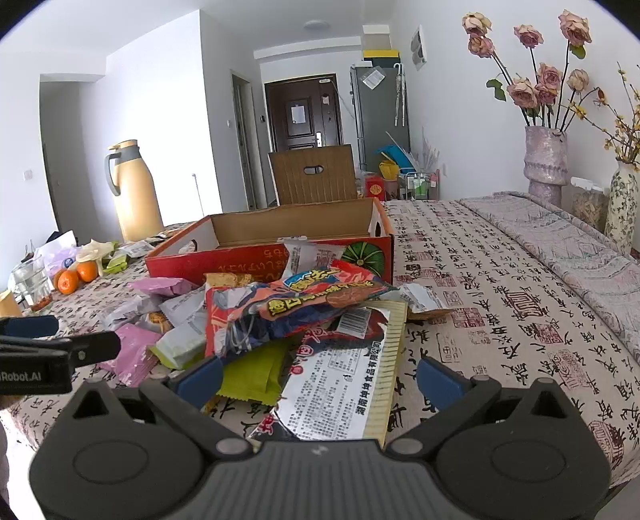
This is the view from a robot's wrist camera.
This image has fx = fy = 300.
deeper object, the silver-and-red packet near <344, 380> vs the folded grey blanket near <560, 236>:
folded grey blanket
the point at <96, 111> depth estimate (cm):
227.9
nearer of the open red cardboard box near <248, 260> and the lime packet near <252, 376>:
lime packet
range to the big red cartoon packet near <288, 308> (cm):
20.7
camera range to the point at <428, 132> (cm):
203.2
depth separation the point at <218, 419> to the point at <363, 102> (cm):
243.1
